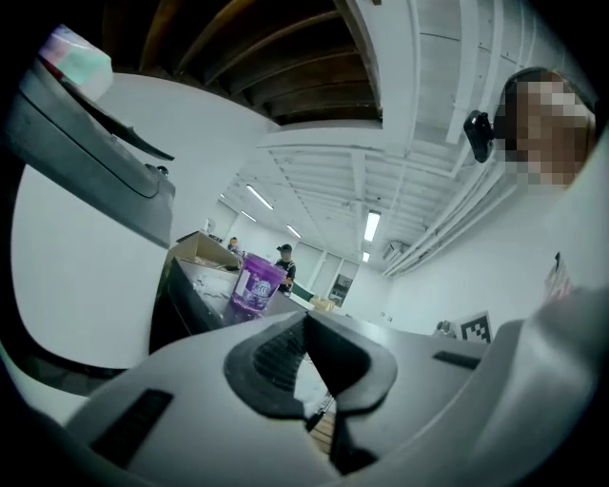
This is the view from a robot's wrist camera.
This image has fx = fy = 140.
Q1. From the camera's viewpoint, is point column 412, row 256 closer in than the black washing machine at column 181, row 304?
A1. No

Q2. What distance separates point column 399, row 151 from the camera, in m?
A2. 1.075

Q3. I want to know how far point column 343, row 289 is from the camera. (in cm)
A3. 430.1

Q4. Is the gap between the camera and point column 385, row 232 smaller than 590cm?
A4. Yes

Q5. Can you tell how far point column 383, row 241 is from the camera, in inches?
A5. 133.2

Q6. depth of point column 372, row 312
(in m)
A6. 3.840

